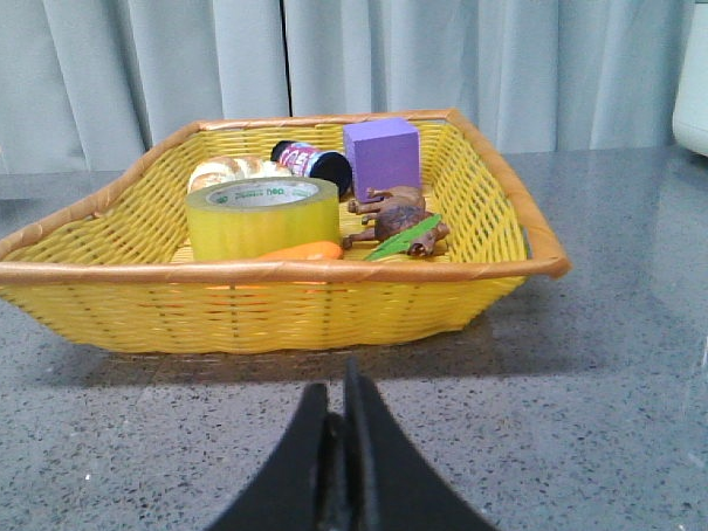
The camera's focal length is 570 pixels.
Q1. Is the purple cube seen at x=382, y=156 right of the gripper or left of it?
A1. Right.

Q2. How far am I from the orange carrot seen at x=298, y=250, measured at the fingertips? Say it as you would aloud.
A2. Two hundred thirteen millimetres.

Q3. Left of the end effector or right of it, where's the tape seen at x=263, y=218?
A3. Left.

Q4. gripper axis vs the dark bottle seen at x=308, y=160: inside 20 millimetres?
A4. No.

Q5. Is the separation between the yellow basket seen at x=263, y=307 and the tool tip below 95 millimetres?
A5. No.

Q6. Measured only along the gripper's pointing direction, how far away from the fingertips is the dark bottle seen at x=308, y=160? Say it as you would aloud.
A6. Four hundred thirty millimetres.

Q7. Where does the brown toy animal seen at x=398, y=219 sit laterally compared with the fingertips? Say it as you would aloud.
A7. Forty-four millimetres to the right.

Q8. How far should the end effector advance along its axis to be level with the tape seen at x=263, y=218? Say it as you would aloud.
A8. Two hundred fifty-eight millimetres.

